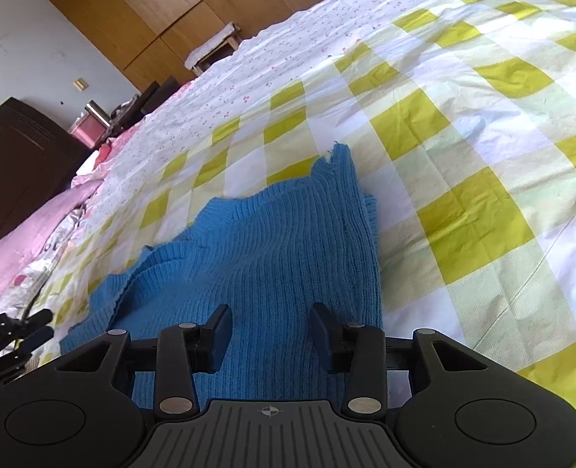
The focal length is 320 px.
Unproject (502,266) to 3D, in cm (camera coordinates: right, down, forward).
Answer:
(10.7, 1.6, 13.4)

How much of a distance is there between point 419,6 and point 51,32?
2295 mm

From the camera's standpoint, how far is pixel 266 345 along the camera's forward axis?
14.0cm

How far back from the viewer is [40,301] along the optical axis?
0.59 metres

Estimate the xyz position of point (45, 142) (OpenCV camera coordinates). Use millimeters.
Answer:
(-1123, -428, 1139)

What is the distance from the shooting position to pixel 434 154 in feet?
0.66

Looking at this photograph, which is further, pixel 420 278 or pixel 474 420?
pixel 420 278

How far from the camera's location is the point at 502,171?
0.513ft

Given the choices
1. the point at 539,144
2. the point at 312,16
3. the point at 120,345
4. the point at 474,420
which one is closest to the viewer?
the point at 474,420

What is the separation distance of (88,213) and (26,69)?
4.321ft

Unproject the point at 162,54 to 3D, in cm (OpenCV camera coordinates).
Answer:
(-85.9, -126.0, 187.0)

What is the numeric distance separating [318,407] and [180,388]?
0.096ft

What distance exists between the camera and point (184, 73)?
6.278ft

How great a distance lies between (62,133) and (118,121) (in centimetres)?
31.5

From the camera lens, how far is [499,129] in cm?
17.4

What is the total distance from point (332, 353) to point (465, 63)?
27.7 centimetres

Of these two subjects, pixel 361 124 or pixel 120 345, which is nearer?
pixel 120 345

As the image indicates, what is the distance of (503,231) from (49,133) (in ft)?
5.54

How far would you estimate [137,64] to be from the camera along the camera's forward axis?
1909mm

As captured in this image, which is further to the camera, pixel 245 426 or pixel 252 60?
pixel 252 60

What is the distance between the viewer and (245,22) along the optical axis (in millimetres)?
1741

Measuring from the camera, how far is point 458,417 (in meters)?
0.05

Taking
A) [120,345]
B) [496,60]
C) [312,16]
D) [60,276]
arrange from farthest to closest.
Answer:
1. [312,16]
2. [60,276]
3. [496,60]
4. [120,345]
